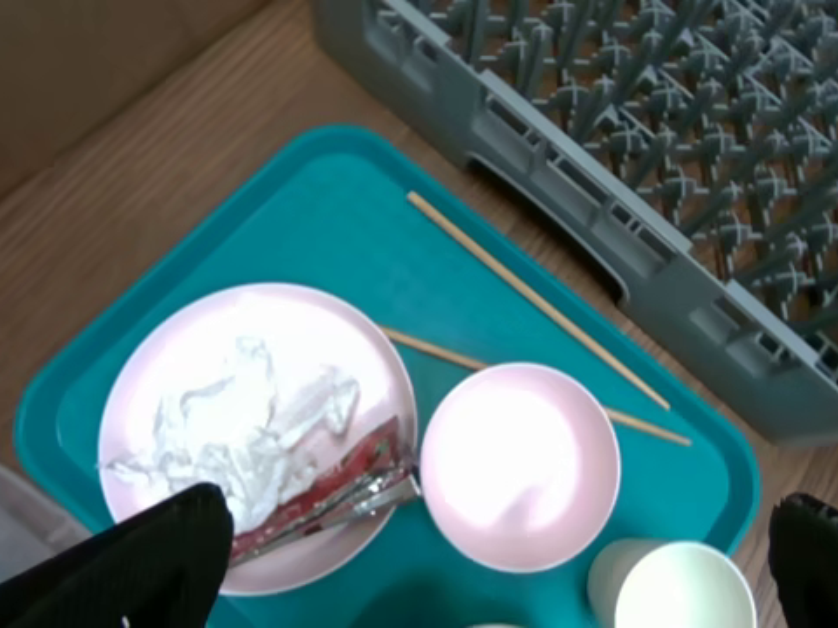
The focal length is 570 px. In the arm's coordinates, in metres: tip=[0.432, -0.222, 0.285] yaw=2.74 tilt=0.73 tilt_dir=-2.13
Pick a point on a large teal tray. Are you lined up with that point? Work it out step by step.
Large teal tray: pixel (320, 227)
Going straight down, the gripper lands at: (441, 481)
Error right in the image ≈ -0.090 m
Error up in the image ≈ 0.171 m
Image right, in the arm's axes = (cos(yaw), sin(yaw)) = (cos(2.74), sin(2.74)) = (-0.920, 0.391)
Image up, in the arm's axes = (-sin(yaw), cos(yaw)) = (-0.391, -0.920)
Move = error right * image right + error up * image up = -0.090 * (-0.920, 0.391) + 0.171 * (-0.391, -0.920) = (0.016, -0.193) m
Target = tip + move = (0.432, -0.222) + (0.016, -0.193) = (0.448, -0.415) m
Distance to move = sqrt(0.016^2 + (-0.193)^2) = 0.194 m
Lined up (within 0.02 m)? 0.194 >= 0.02, so no
